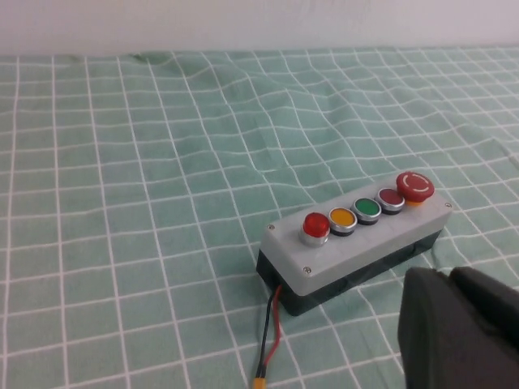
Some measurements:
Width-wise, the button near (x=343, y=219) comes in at 1.0 inches.
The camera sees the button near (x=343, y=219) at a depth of 18.6 inches.
